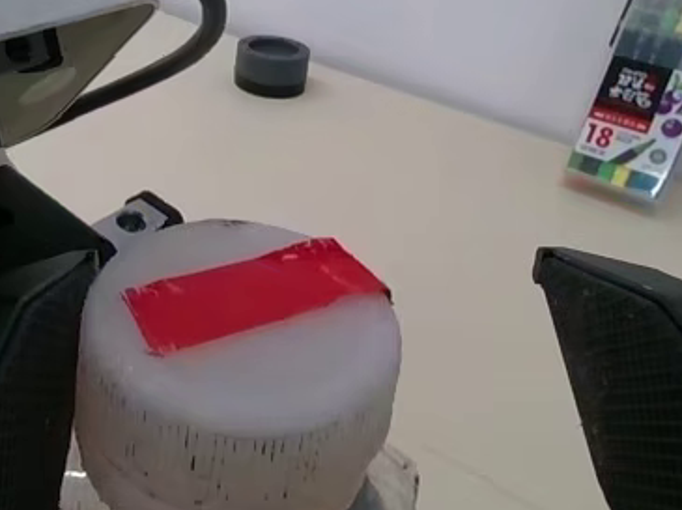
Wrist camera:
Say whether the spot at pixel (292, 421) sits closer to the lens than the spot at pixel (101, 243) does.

yes

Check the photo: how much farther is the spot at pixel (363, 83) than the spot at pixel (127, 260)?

0.576 m

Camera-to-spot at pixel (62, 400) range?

0.083 m

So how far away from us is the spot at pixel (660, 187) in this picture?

0.534 m

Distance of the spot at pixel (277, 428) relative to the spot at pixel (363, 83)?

0.620 m

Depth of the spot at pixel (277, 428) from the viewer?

0.083 m

